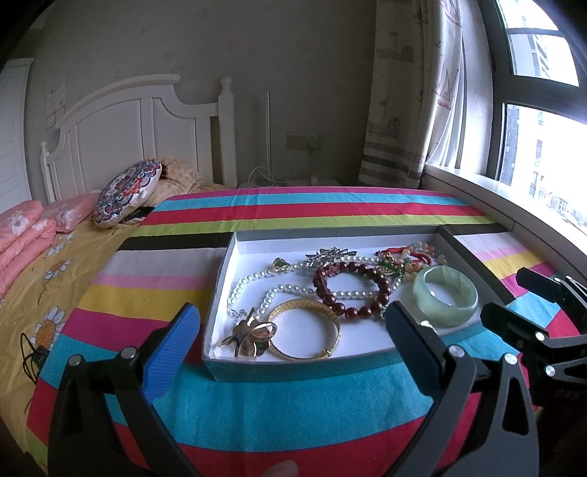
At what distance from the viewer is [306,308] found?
7.77 inches

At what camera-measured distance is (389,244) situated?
0.285 meters

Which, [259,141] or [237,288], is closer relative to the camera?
[237,288]

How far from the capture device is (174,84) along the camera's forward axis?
32.47 inches

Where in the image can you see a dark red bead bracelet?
(350,289)

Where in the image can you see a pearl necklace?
(252, 277)

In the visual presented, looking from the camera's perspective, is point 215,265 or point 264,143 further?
point 264,143

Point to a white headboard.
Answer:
(128, 139)

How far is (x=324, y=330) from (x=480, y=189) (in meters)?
0.602

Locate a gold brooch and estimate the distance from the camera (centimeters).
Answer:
(251, 334), 16.0 centimeters

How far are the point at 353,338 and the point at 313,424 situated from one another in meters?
0.079

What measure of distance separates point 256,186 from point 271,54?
69.4 cm

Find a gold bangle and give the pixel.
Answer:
(304, 332)

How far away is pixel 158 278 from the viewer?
9.13 inches

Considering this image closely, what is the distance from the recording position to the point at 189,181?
0.968 meters

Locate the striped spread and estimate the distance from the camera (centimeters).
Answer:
(293, 400), 12.5 centimeters

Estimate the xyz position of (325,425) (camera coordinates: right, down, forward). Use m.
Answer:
(0.021, 0.116, 0.107)

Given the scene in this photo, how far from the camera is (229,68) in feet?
2.731

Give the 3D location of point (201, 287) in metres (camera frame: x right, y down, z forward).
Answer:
(-0.097, 0.049, 0.225)

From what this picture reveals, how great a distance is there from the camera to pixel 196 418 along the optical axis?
105mm

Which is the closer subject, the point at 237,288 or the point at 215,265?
the point at 237,288

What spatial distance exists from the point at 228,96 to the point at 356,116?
65.3cm

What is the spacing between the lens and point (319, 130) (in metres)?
1.044
